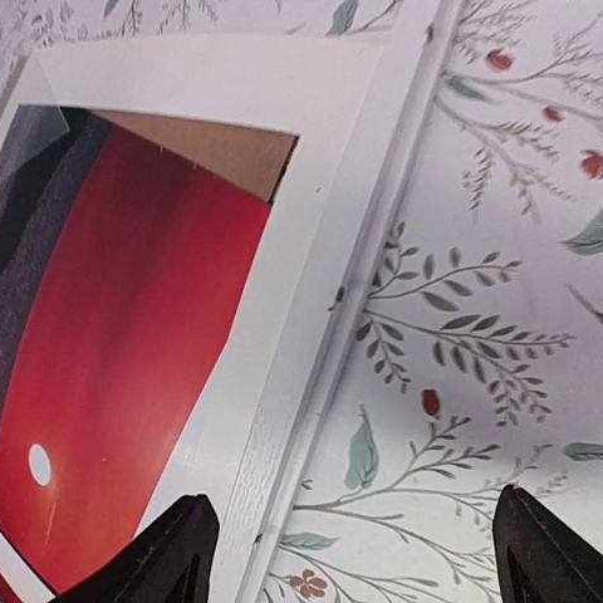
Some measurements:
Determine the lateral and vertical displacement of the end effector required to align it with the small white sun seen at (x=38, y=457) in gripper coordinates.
Left by 0.185m and down by 0.083m.
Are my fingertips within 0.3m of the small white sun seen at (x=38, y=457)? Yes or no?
Yes.
